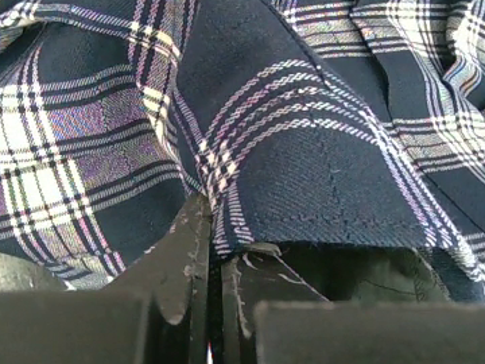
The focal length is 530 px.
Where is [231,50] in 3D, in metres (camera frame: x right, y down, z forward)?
(-0.003, -0.038, 0.148)

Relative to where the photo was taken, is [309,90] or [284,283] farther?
[309,90]

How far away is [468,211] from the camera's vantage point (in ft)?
0.916

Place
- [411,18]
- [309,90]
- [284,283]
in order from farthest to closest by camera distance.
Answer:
[411,18]
[309,90]
[284,283]

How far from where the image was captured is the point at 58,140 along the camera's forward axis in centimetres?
23.2

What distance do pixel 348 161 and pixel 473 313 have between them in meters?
0.085

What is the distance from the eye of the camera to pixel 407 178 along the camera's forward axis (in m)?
0.123

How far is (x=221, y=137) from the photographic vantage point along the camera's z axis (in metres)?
0.136

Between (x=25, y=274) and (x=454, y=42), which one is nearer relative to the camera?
(x=25, y=274)

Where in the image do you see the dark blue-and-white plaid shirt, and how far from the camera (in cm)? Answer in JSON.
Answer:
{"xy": [239, 85], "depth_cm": 14.1}

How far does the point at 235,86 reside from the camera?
14.2 cm

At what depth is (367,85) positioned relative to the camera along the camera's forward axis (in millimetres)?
313

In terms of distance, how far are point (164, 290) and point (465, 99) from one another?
0.321m

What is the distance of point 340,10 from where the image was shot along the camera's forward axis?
0.316m

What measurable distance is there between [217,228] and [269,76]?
49mm

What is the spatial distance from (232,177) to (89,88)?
12.0cm

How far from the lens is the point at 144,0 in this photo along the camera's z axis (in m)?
0.180

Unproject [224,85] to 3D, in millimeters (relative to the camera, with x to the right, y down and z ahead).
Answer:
(-5, -27, 145)
